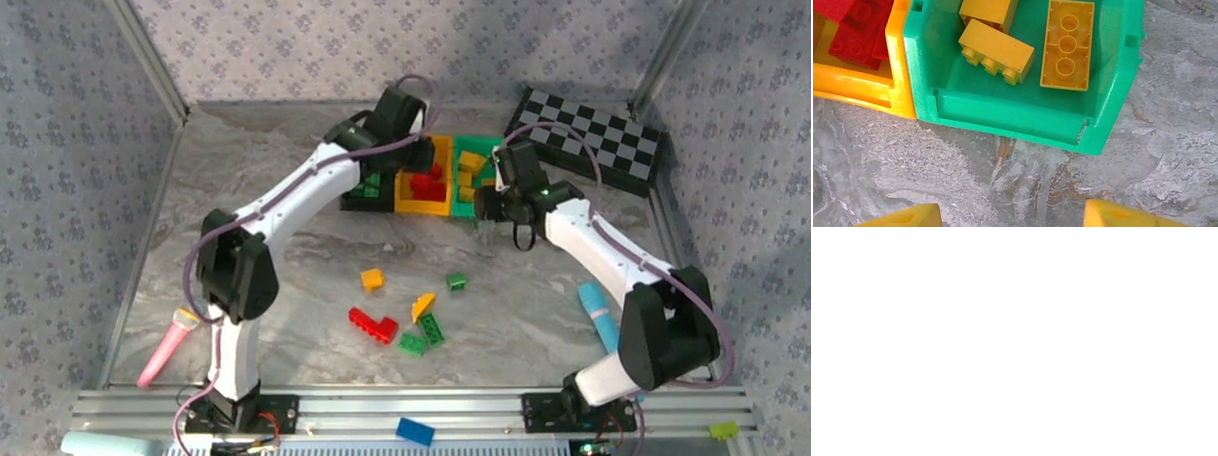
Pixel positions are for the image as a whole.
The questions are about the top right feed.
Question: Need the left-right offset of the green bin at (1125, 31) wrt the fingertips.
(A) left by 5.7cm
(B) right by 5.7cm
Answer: B

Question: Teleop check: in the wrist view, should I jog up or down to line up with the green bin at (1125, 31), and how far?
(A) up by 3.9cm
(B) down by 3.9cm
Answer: A

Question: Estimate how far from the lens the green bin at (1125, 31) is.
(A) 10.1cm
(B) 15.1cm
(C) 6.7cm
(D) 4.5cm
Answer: B

